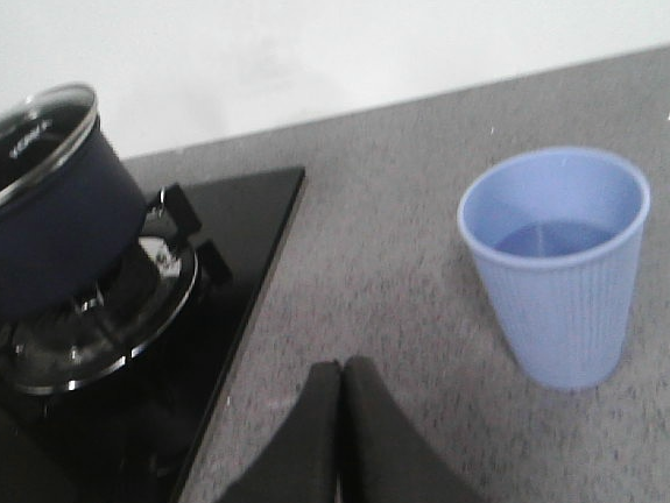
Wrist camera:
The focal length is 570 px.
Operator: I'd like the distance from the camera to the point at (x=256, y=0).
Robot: 56.7 centimetres
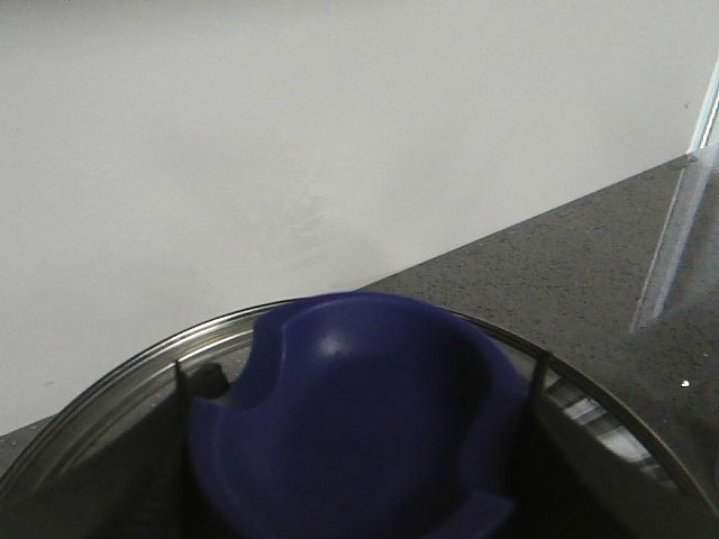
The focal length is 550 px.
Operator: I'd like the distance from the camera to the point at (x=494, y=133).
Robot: 48.0 centimetres
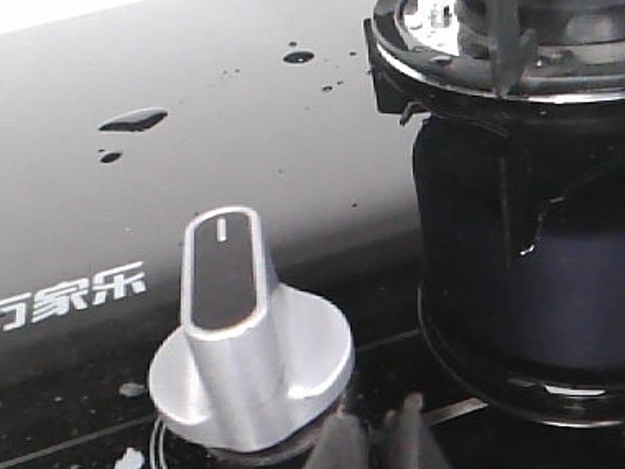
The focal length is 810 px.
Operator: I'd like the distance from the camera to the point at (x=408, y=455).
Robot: 9.6 centimetres
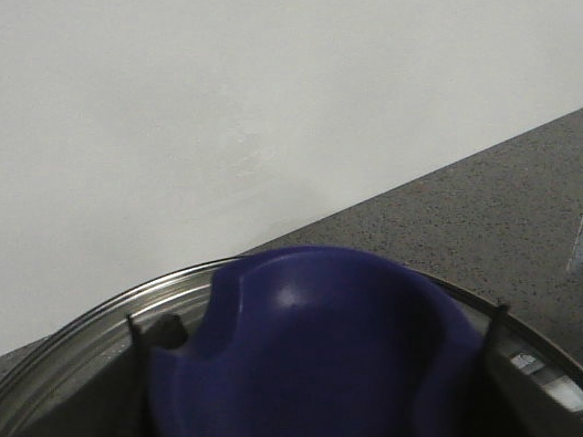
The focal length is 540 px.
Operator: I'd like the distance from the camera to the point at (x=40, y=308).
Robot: 38.1 centimetres
